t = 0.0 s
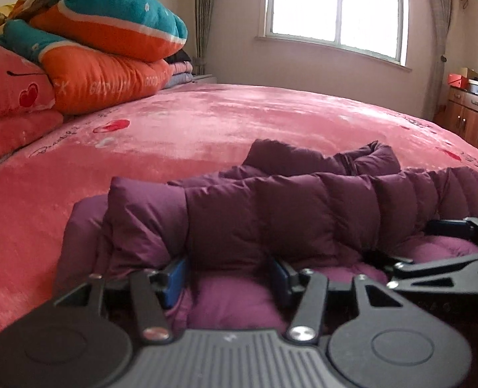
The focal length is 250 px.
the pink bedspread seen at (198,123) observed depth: 0.476 m
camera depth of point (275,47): 1.848 m
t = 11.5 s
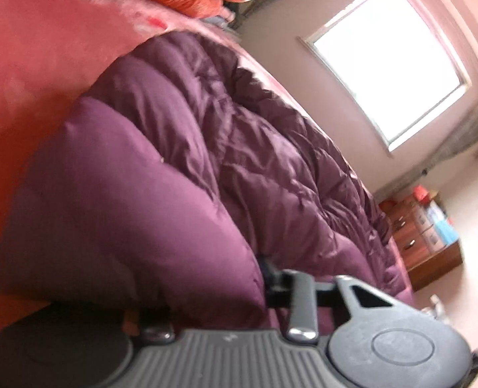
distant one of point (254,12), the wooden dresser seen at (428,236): point (254,12)
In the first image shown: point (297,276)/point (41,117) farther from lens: point (41,117)
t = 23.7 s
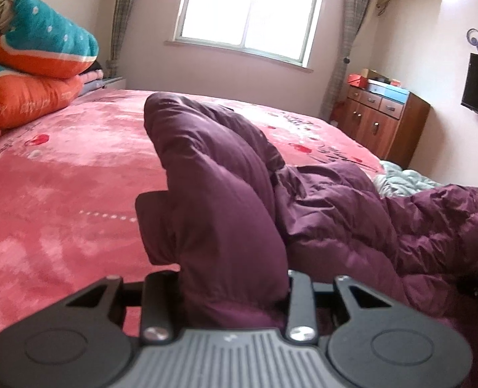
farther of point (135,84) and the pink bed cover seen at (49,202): point (135,84)
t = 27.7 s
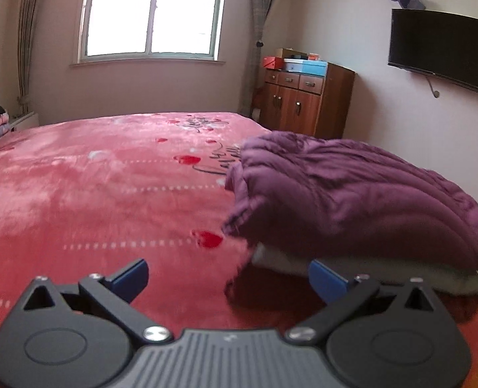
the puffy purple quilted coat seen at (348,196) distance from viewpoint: 0.258 m
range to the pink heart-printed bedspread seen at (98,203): 0.459 m
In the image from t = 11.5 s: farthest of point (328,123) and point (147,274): point (328,123)
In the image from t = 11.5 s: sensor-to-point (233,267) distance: 0.085 m
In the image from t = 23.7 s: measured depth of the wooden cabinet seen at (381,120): 1.604 m
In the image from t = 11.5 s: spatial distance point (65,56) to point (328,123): 2.234 m
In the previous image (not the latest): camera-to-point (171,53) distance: 1.969 m
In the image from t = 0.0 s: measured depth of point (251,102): 0.700 m
